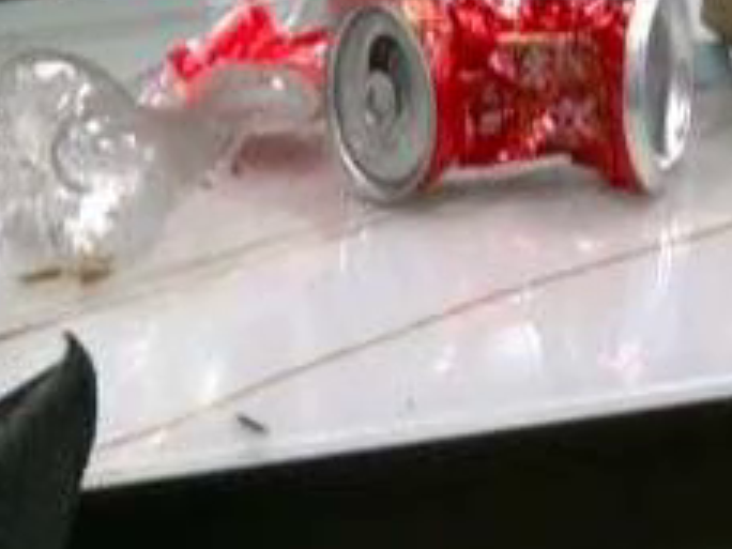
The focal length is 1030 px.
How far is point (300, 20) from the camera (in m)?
0.447
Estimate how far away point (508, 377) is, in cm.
27.6
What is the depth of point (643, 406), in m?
0.263
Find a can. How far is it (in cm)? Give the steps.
Location: (447, 78)
Endpoints: (329, 95), (692, 81)
Size in pixels = √((692 − 329)² + (95 − 81)²) = 363 px
Actual size ≈ 13.0 cm
Depth = focal length × actual size / size in pixels = 1030 × 13.0 / 363 = 36.9 cm
